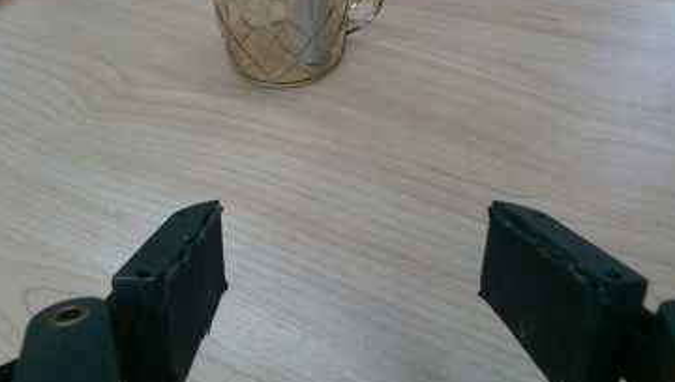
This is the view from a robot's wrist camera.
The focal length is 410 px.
What's the distance from my viewpoint to the point at [612, 330]?
A) 13.2 cm
B) 6.7 cm

B) 6.7 cm

Measure the point at [497, 354] to the point at [505, 311], straight line.
A) 5.9 cm
B) 3.2 cm

A) 5.9 cm

How far is the point at [407, 51] away from the point at [115, 257]?
A) 37.6 cm
B) 5.2 cm
C) 19.4 cm
D) 10.0 cm

C) 19.4 cm

What's the camera depth reading for the point at [606, 220]?
A) 5.7 cm
B) 30.6 cm
C) 9.9 cm
D) 17.4 cm

D) 17.4 cm

depth of the point at [115, 257] relative to the point at [497, 354], how much more
Report lengths in cm.

2.2 cm

Depth estimate for the point at [407, 51], please.
A) 43.8 cm
B) 24.9 cm

B) 24.9 cm

